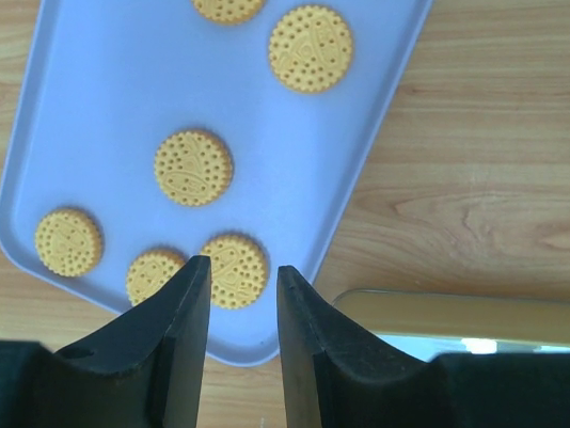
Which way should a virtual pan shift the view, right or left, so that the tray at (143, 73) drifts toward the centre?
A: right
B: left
B
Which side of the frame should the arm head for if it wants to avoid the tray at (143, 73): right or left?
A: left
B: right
B
